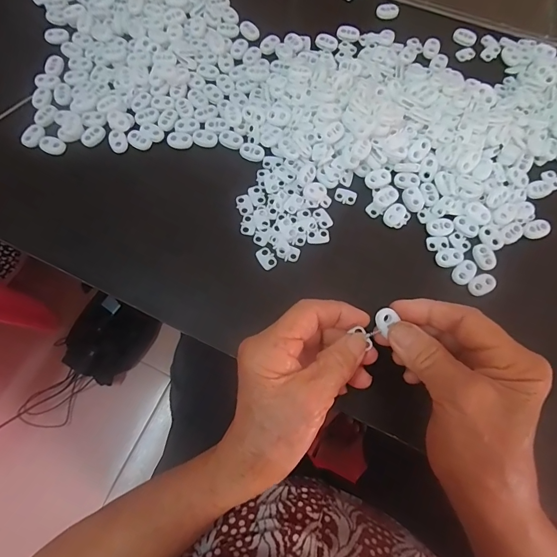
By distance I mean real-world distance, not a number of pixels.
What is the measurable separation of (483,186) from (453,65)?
0.144m

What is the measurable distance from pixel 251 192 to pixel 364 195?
9.9cm

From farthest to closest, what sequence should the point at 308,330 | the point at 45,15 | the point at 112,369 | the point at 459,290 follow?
the point at 112,369
the point at 45,15
the point at 459,290
the point at 308,330

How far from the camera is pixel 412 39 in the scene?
382 millimetres

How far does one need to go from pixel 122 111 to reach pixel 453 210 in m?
0.306

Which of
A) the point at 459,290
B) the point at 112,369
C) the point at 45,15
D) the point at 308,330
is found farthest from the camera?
the point at 112,369

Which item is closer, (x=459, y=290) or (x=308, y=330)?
(x=308, y=330)

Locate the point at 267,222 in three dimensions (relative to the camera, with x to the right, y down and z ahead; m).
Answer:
(-0.009, -0.047, 0.321)

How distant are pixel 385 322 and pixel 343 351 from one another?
0.116 ft

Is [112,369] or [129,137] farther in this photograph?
[112,369]

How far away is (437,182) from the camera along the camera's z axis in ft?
1.078

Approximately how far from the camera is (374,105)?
32.8 centimetres

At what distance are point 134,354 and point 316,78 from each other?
0.886m

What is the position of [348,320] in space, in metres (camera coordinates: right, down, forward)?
(0.045, 0.027, 0.243)

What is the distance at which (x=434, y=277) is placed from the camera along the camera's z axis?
31.7cm

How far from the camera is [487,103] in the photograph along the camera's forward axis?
0.345 m

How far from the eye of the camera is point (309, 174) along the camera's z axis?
1.082 feet

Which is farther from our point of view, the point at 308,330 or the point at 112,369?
the point at 112,369

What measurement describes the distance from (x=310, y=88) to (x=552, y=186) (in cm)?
23.3

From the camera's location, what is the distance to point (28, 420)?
0.965 metres

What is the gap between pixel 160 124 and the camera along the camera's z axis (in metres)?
0.345

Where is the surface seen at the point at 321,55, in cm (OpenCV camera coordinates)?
(4.2, -21.6, 36.8)

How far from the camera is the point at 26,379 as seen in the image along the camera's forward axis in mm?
1017
